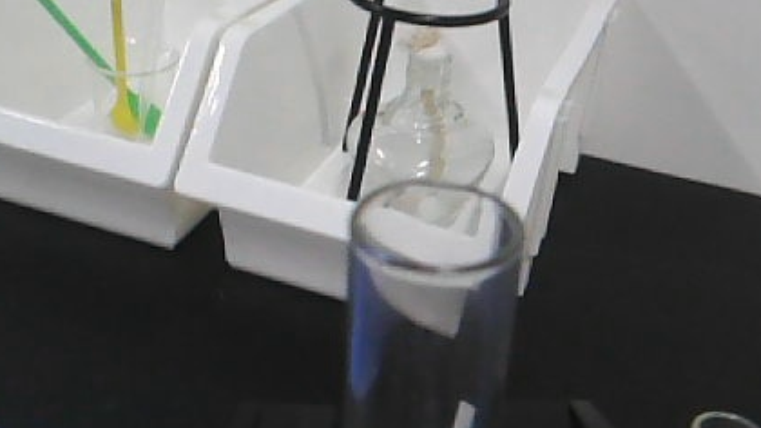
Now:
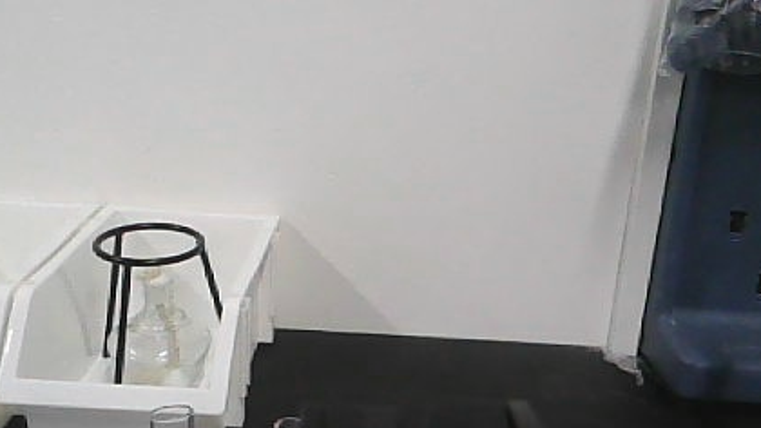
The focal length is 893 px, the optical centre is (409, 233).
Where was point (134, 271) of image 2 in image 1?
[399, 31]
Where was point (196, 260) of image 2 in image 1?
[492, 28]
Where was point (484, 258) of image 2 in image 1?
out of view
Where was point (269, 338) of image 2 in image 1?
[572, 166]
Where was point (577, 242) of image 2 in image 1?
out of view
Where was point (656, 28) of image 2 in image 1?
out of view
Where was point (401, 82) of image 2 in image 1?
out of view
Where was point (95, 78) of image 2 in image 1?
out of view
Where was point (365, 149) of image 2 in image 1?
out of view
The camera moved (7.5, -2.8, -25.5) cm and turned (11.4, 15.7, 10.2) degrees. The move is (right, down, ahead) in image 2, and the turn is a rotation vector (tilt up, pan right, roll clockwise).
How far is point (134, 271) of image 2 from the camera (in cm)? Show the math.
In image 1: (399, 31)
Lens distortion: small
Without the rotation = (399, 31) rotated by (-11.4, -15.7, -10.2) degrees = (130, 235)
Parallax in y = 235 − 271 = -36 px
Pixels from centre = 235 − 233 = 2 px
Depth = (focal length × move down − pixels from centre × move ahead) ÷ parallax = (893 × (-2.8) − 2 × (-25.5)) ÷ (-36) = (-2500.4 − (-51)) ÷ (-36) = -2449.4 ÷ (-36) = 68.0 cm
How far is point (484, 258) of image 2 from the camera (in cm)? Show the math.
In image 1: out of view, so can't triangulate
Depth ≈ 82.4 cm
